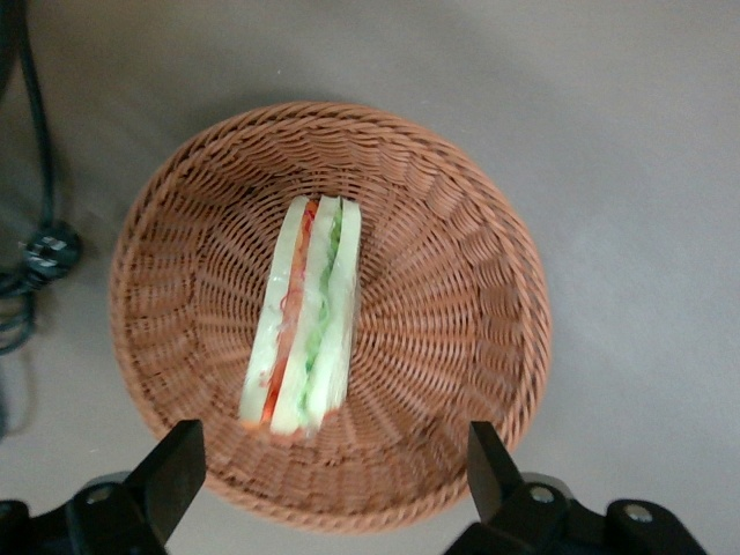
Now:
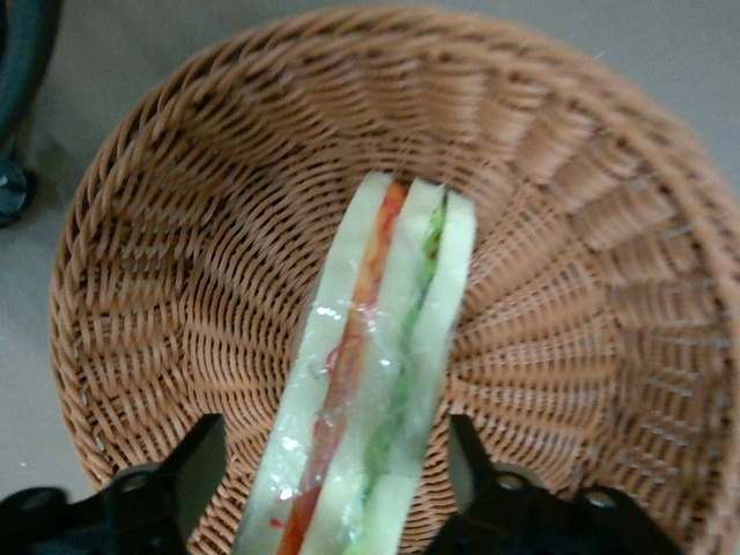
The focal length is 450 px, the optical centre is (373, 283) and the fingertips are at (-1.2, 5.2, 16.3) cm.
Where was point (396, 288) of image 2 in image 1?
[315, 260]
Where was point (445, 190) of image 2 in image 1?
[341, 200]
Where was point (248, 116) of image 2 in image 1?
[215, 176]
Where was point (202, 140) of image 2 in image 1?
[190, 195]
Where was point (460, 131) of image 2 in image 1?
[346, 162]
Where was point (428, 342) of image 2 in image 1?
[336, 286]
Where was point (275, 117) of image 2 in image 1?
[233, 173]
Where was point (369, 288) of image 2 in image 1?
[300, 262]
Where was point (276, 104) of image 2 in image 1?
[232, 166]
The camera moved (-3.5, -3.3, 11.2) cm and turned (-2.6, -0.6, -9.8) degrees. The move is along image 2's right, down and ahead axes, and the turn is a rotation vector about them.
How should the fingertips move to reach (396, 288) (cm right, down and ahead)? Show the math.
Match in image 1: (315, 260)
Lens distortion: small
Corrected for the turn = (315, 260) rotated by (2.6, 0.6, 9.8) degrees = (326, 230)
Parallax in x = 326 - 396 = -70 px
Pixels from centre = 326 - 373 = -47 px
Depth = (focal length * move right - pixels from centre * move ahead) / parallax = (450 * (-3.5) - (-47) * 11.2) / (-70) = (-1575 - (-526.4)) / (-70) = -1048.6 / (-70) = 15.0 cm
Right of the camera = (x - centre x) * depth / focal length = (396 - 373) * 15.0 / 450 = 0.8 cm
Down from the camera = (y - centre y) * depth / focal length = (288 - 283) * 15.0 / 450 = 0.2 cm
Offset = (right, down, depth) - fingertips = (0.8, 0.2, 15.0) - (-1.2, 5.2, 16.3) = (2.0, -5.0, -1.3) cm
If I closed now, would that point be between the fingertips? no
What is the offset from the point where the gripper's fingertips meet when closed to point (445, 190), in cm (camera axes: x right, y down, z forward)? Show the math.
Match in image 1: (341, 200)
Lens distortion: small
Corrected for the turn = (341, 200) rotated by (2.6, 0.6, 9.8) degrees = (362, 175)
Parallax in x = 362 - 445 = -83 px
Pixels from centre = 362 - 373 = -11 px
Depth = (focal length * move right - pixels from centre * move ahead) / parallax = (450 * (-3.5) - (-11) * 11.2) / (-83) = (-1575 - (-123.2)) / (-83) = -1451.8 / (-83) = 17.5 cm
Right of the camera = (x - centre x) * depth / focal length = (445 - 373) * 17.5 / 450 = 2.8 cm
Down from the camera = (y - centre y) * depth / focal length = (190 - 283) * 17.5 / 450 = -3.6 cm
Offset = (right, down, depth) - fingertips = (2.8, -3.6, 17.5) - (-1.2, 5.2, 16.3) = (4.0, -8.8, 1.2) cm
If I closed now, would that point be between the fingertips? no
